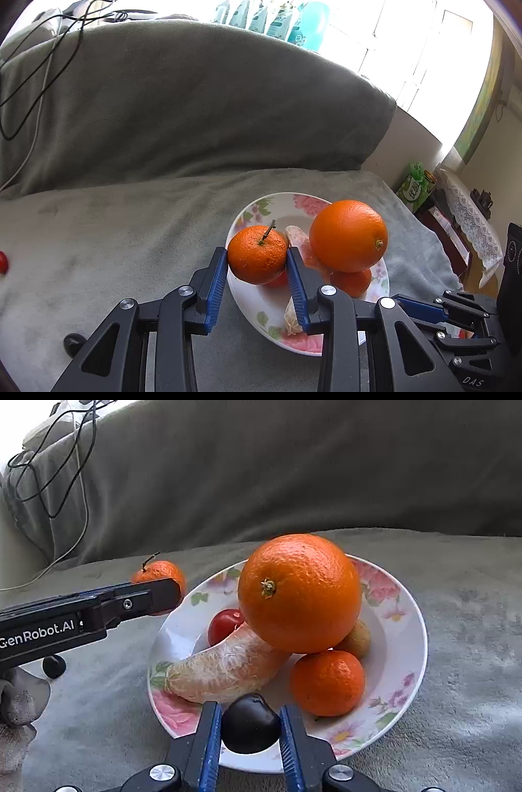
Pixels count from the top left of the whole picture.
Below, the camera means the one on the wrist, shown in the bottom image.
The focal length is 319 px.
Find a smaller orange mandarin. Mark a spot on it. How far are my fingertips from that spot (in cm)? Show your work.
Where the fingertips would meet: at (249, 719), depth ≈ 12.9 cm
Smaller orange mandarin: at (328, 681), depth ≈ 15.7 cm
Ahead = object depth − fingertip depth = 15.7 − 12.9 = 2.8 cm
Right of the fingertips ≈ 4.0 cm
Down from the fingertips ≈ -1.1 cm
Straight-line distance = √(ahead² + right² + down²) = √(2.8² + 4.0² + (-1.1)²) = 5.0 cm
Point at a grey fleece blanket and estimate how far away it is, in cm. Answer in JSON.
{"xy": [503, 694], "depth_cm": 14.7}
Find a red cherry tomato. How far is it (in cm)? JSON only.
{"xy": [224, 624], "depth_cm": 21.6}
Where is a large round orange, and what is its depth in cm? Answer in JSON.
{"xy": [300, 592], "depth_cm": 13.9}
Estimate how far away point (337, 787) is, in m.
0.073
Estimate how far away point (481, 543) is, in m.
0.245
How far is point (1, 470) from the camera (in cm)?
38.9
